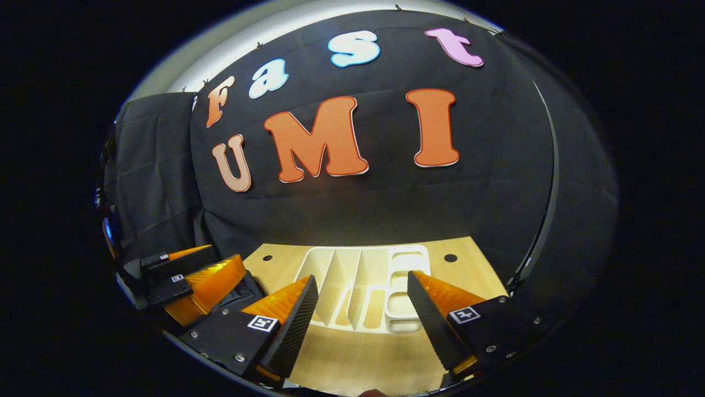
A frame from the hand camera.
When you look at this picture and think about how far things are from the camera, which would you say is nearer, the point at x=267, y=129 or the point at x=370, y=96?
The point at x=370, y=96
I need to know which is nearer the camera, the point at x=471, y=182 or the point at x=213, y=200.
The point at x=471, y=182
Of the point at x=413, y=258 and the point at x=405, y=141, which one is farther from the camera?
The point at x=405, y=141
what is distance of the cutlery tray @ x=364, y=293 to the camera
467 mm
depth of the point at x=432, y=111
433 mm
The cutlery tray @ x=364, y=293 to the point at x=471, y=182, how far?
534 mm
